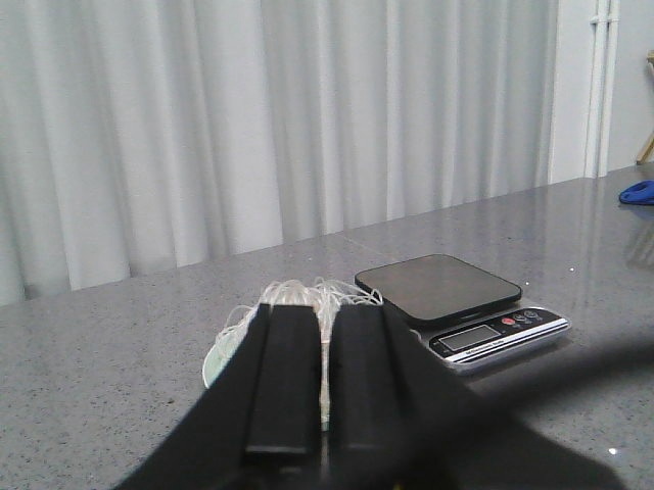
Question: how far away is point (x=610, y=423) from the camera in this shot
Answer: Approximately 36.8cm

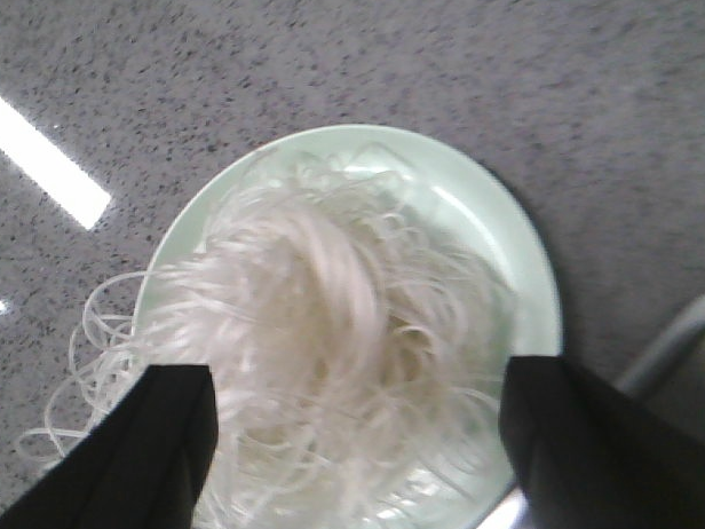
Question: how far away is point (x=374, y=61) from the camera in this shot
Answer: Approximately 26.8cm

